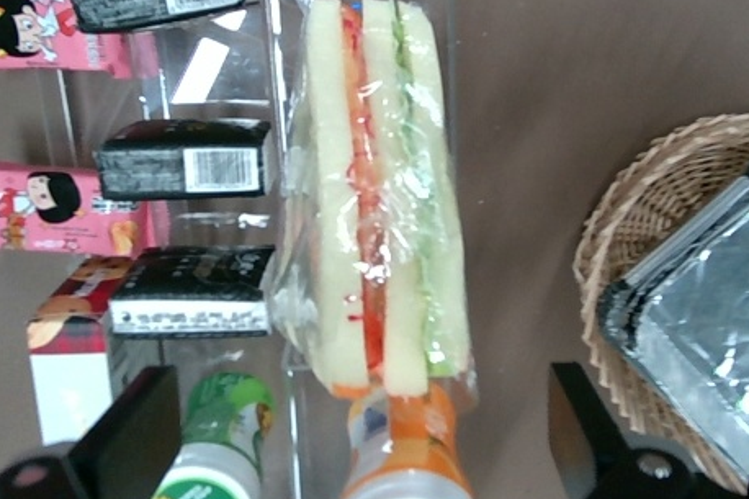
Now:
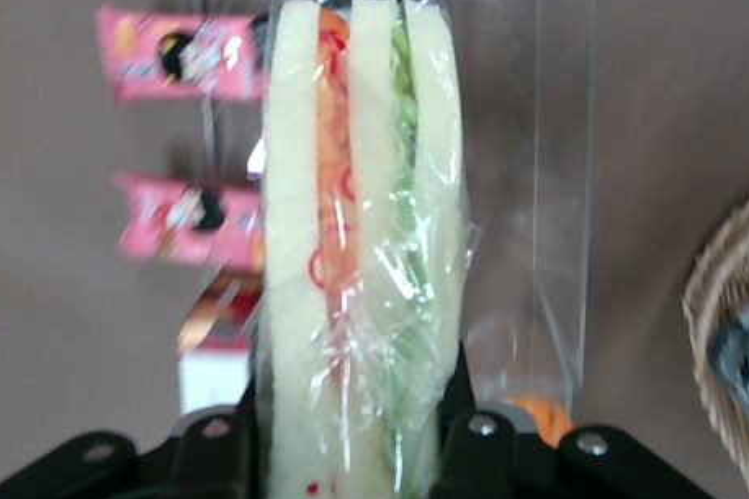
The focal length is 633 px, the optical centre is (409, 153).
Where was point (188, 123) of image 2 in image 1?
[40, 102]
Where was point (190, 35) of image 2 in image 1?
[21, 1]
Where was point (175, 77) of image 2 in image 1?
[7, 50]
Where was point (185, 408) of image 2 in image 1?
[40, 415]
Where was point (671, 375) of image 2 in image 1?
[567, 339]
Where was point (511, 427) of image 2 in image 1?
on the gripper
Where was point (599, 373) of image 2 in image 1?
[496, 343]
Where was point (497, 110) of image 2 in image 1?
hidden
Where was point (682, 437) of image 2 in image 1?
hidden
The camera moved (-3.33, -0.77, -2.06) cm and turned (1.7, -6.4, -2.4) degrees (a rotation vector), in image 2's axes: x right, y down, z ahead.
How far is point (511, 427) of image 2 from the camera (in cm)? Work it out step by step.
In image 1: it moves with the camera, so can't triangulate
Depth ≈ 10.6 cm
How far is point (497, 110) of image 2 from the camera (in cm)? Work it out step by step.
In image 1: hidden, so can't triangulate
Depth ≈ 43.4 cm
